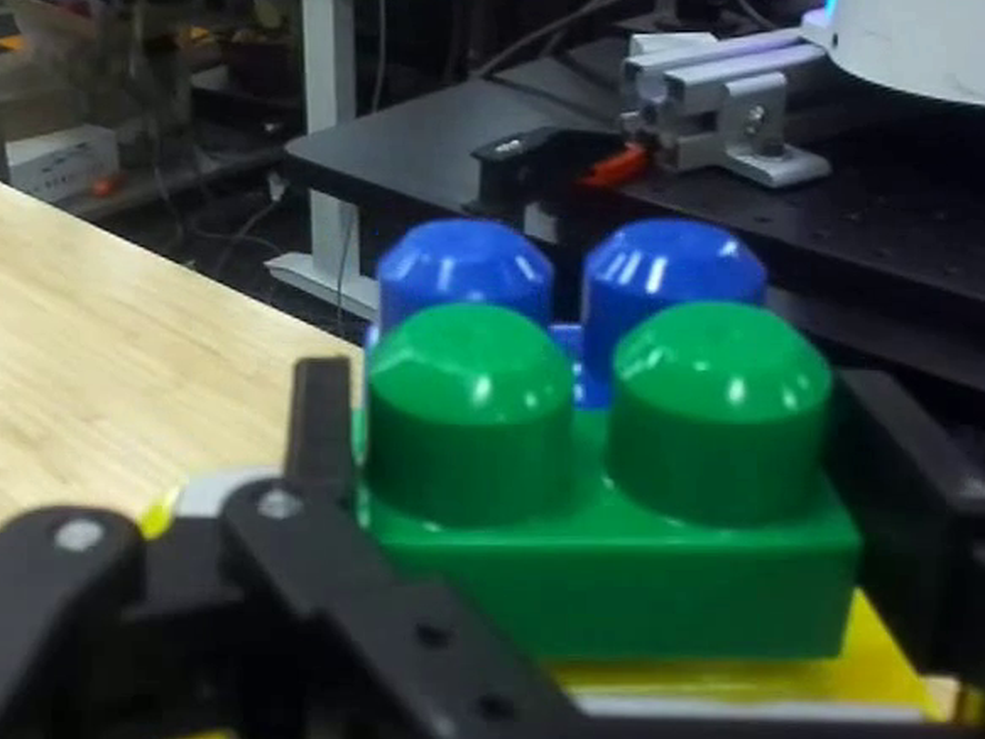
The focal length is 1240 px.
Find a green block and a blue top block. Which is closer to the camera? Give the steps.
Green block: at (637, 526), depth ≈ 14.7 cm
Blue top block: at (668, 264), depth ≈ 17.2 cm
Depths: 14.7 < 17.2
Closer: green block
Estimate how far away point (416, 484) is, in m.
0.148
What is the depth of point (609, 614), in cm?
14.7
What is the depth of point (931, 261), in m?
0.489
